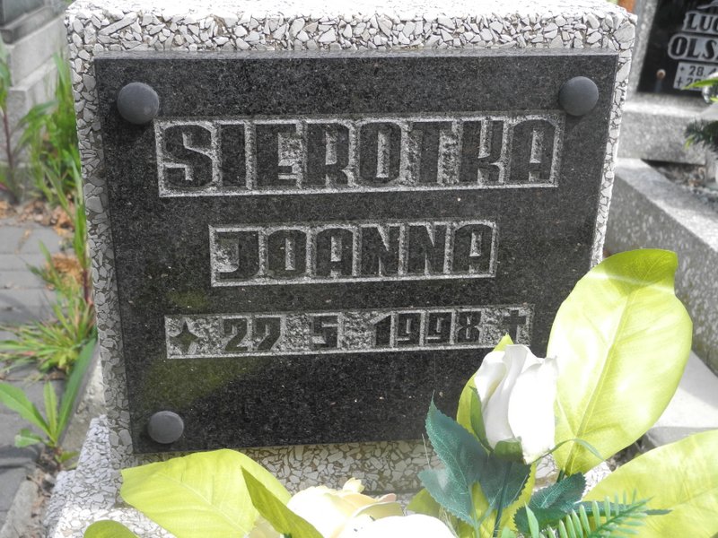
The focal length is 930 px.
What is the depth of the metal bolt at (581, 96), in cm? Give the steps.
Endpoints: (578, 76), (578, 116)
Actual size: about 3.2 cm
Size in the image = 116 - 76 = 40 px
Distance = focal length * actual size / size in the image = 930 * 3.2 / 40 = 74.4 cm
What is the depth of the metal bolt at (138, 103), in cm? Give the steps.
Endpoints: (116, 103), (159, 103)
Actual size: about 3.3 cm
Size in the image = 159 - 116 = 43 px
Distance = focal length * actual size / size in the image = 930 * 3.3 / 43 = 71.4 cm
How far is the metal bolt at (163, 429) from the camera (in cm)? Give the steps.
Endpoints: (146, 427), (184, 427)
Actual size: about 3.3 cm
Size in the image = 184 - 146 = 38 px
Distance = focal length * actual size / size in the image = 930 * 3.3 / 38 = 80.8 cm
